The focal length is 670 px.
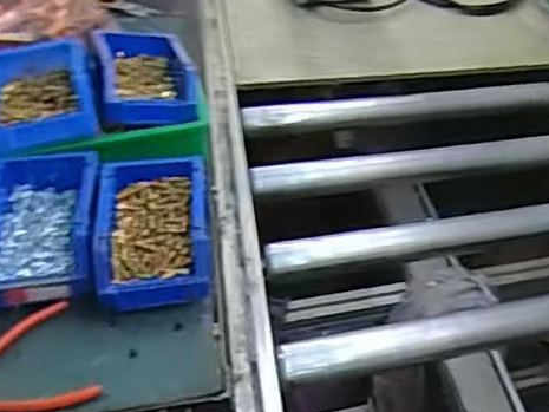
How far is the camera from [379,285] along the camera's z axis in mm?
1116

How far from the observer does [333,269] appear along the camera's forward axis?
84.3cm

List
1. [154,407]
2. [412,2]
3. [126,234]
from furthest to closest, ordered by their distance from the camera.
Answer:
[412,2]
[126,234]
[154,407]

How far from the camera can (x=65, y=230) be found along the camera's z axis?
2.563 ft

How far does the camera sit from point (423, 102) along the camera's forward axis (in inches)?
43.01

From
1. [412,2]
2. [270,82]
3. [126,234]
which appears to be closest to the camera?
[126,234]

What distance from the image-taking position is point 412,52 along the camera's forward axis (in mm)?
1128

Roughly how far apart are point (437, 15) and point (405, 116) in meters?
0.292

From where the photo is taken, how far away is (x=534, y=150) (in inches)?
38.32

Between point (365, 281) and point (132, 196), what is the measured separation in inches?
18.46

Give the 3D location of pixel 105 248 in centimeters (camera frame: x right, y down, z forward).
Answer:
(-15.6, 4.0, 70.4)

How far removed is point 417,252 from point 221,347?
0.936 feet

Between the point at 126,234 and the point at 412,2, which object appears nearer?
the point at 126,234

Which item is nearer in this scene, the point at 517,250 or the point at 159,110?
the point at 159,110

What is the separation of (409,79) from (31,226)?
61.8cm

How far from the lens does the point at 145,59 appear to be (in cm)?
92.6

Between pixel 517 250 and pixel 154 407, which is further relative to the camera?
pixel 517 250

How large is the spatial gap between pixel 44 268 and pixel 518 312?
0.498 meters

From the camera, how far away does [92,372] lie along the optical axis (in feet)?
2.219

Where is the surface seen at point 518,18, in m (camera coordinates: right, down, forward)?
(0.463, -0.361, 1.212)

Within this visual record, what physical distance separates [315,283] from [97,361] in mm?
495

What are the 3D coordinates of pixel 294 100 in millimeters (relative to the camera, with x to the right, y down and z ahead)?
(34, -166, 1077)

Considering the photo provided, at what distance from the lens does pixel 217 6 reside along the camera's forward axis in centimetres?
134.0
